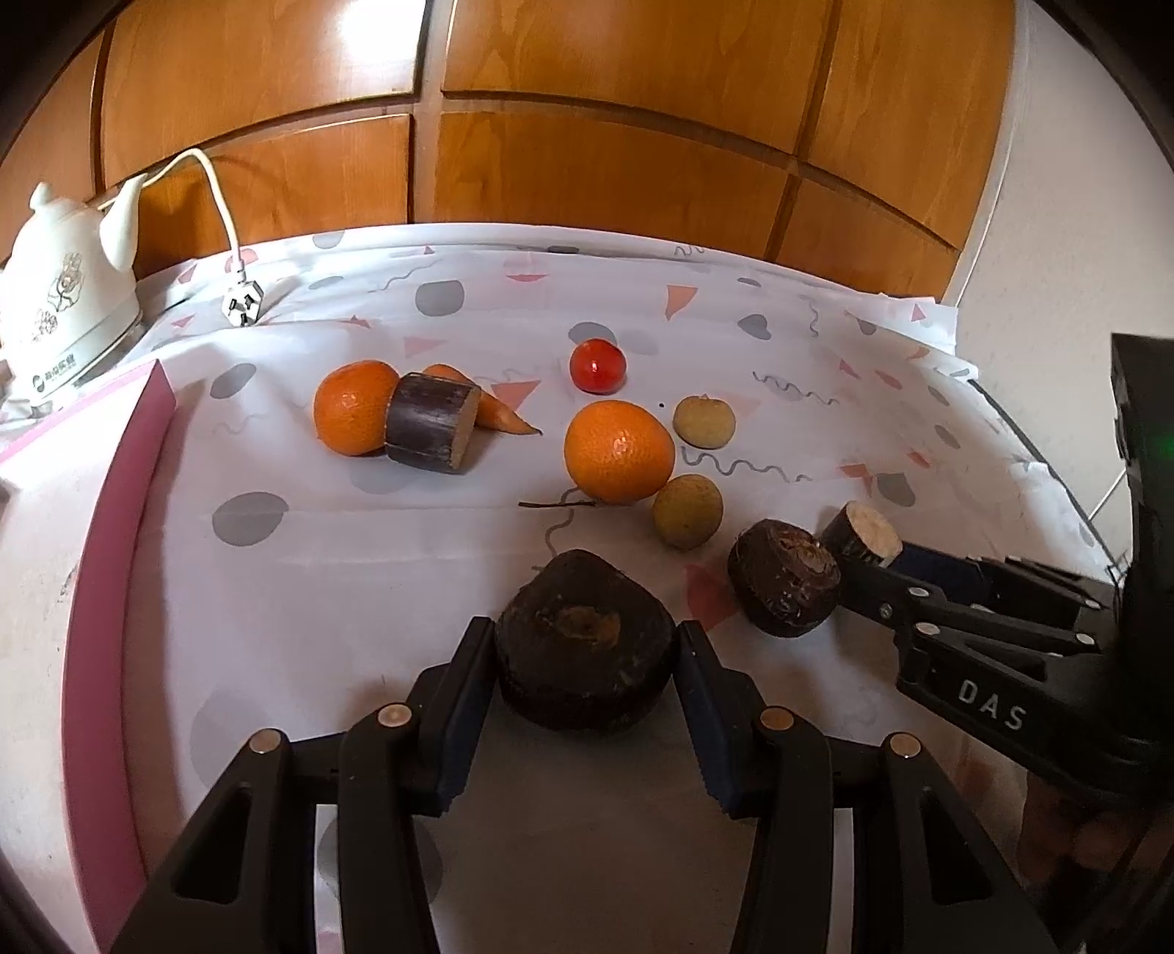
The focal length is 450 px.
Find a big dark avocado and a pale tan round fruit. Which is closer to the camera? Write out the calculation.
Big dark avocado: at (585, 641), depth ≈ 9.8 cm
Pale tan round fruit: at (687, 508), depth ≈ 15.2 cm
Comparison: 9.8 < 15.2
Closer: big dark avocado
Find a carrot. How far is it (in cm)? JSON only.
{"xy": [495, 415], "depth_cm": 18.5}
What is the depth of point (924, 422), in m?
0.291
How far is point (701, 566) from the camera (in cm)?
15.6
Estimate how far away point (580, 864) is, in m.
0.082
